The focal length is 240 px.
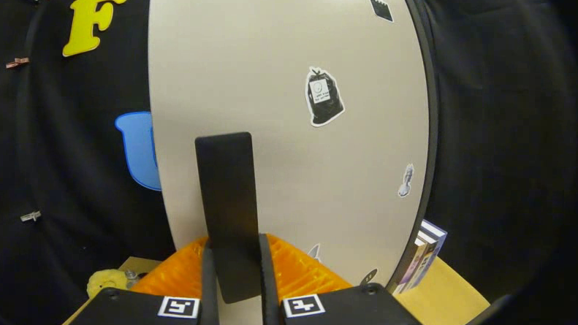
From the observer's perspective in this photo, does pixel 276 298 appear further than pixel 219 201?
No

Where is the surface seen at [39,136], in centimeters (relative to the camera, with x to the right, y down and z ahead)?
(-81.2, -6.4, 46.3)

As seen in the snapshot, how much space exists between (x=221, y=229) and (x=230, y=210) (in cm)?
1.4

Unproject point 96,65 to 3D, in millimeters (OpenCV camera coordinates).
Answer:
(-585, -336, 503)

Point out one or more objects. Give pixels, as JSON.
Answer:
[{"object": "white shoe cabinet door", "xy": [280, 81]}]

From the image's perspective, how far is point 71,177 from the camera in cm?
54.2

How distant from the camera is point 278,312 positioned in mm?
74

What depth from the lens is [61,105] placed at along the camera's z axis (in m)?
0.49

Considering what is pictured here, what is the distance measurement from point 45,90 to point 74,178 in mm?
371

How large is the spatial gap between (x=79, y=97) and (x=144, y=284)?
2.574 ft

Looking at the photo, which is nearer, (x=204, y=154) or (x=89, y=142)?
(x=204, y=154)

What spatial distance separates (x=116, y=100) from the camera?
1.817 feet

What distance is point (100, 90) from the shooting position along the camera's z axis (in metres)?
0.53

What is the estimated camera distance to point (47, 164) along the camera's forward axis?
1.624ft

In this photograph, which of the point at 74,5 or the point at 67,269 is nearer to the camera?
the point at 74,5

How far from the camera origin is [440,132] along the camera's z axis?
0.89 meters

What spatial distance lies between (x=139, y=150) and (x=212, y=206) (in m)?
0.63

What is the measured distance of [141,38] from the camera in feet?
1.72
